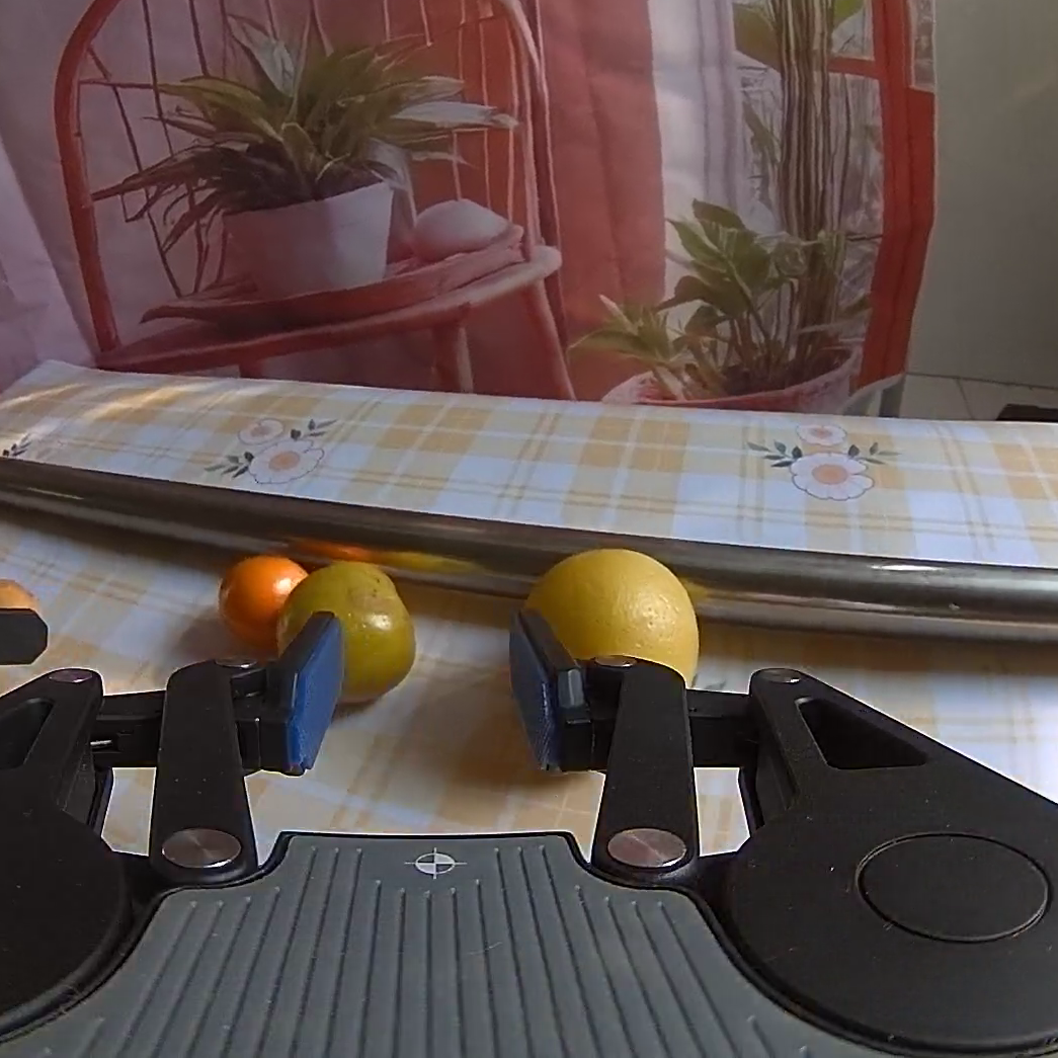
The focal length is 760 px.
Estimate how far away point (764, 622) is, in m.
0.23
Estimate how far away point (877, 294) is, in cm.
75.9
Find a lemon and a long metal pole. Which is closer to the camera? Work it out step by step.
Lemon: pixel (603, 602), depth ≈ 20.2 cm
Long metal pole: pixel (739, 584), depth ≈ 23.4 cm
Depths: 20.2 < 23.4
Answer: lemon
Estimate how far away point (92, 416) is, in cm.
47.7
